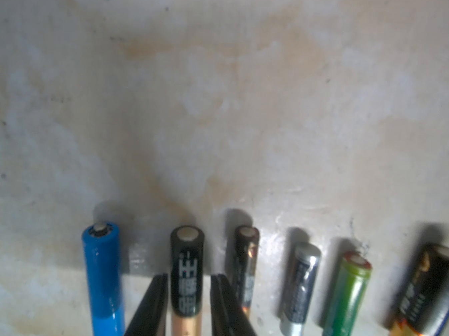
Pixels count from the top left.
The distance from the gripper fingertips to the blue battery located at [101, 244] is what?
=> 42 mm
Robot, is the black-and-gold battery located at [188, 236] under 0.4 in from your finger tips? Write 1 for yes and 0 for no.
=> 0
